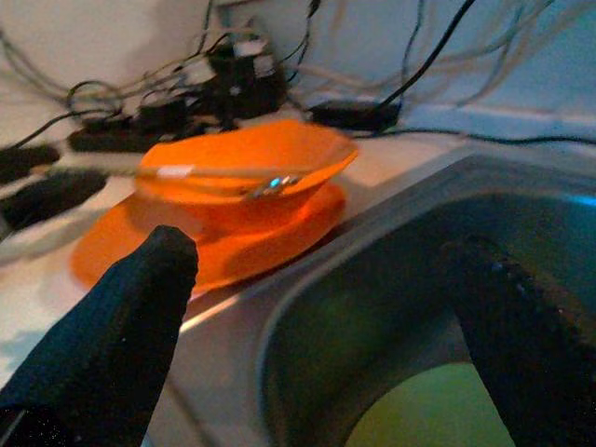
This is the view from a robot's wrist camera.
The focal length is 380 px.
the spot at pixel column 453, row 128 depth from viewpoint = 19.4 inches
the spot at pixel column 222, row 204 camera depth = 10.1 inches
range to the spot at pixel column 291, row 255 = 10.8 inches
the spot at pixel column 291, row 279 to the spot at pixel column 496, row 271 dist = 8.0 inches
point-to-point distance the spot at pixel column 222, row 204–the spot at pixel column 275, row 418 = 5.4 inches
